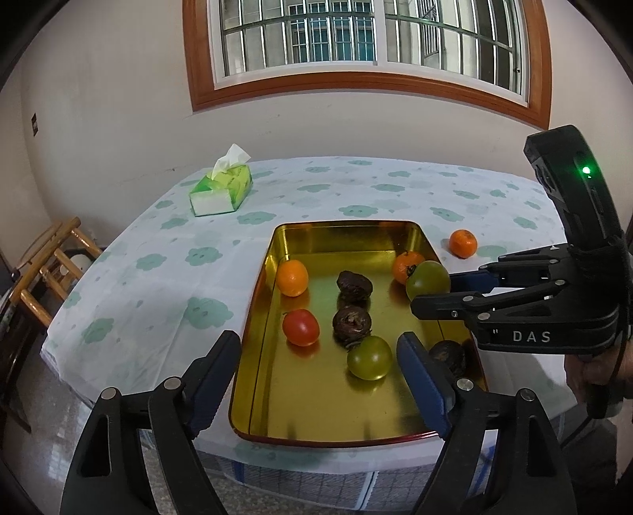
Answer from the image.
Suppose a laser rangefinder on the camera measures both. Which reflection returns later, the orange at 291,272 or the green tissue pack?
the green tissue pack

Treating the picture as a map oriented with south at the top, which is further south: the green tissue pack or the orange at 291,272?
the green tissue pack

